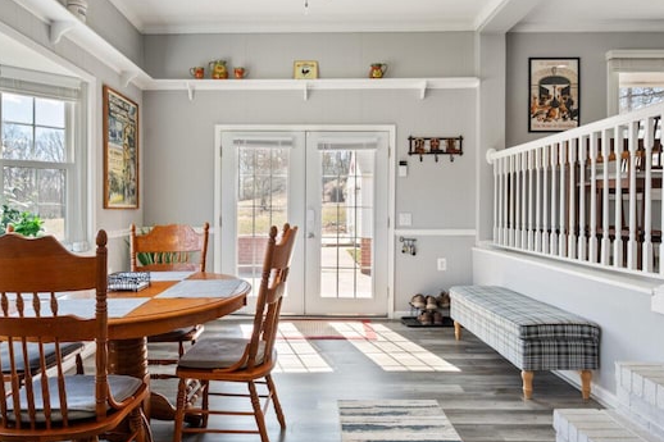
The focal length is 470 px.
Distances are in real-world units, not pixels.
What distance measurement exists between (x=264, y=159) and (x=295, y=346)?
6.19ft

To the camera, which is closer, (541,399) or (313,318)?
(541,399)

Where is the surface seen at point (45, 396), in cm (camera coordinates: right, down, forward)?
(-86, 52, 134)

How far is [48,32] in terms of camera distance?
2.92 m

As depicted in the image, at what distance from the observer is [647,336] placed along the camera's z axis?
95.1 inches

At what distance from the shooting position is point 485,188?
15.0 feet

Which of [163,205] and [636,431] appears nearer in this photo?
[636,431]

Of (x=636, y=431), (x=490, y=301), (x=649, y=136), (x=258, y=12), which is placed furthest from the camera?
(x=258, y=12)

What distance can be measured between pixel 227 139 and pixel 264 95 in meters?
0.57

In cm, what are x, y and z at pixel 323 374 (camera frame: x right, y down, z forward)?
(-6, 103, 314)

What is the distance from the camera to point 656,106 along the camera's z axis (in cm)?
238

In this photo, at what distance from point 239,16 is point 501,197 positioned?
2980 millimetres

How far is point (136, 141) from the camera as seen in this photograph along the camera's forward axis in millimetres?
4373

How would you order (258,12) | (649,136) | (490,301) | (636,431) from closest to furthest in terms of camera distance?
(636,431), (649,136), (490,301), (258,12)

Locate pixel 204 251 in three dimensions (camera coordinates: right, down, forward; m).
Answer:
(-0.83, 0.20, 2.96)

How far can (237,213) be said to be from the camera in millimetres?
4637

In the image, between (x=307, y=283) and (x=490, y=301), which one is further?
(x=307, y=283)

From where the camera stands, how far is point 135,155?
4320 mm

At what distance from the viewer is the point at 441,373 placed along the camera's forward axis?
3.20m

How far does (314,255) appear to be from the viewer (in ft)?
15.3

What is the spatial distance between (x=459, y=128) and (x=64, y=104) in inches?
138

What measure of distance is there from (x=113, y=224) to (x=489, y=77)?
12.2 ft

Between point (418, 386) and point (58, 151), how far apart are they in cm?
302
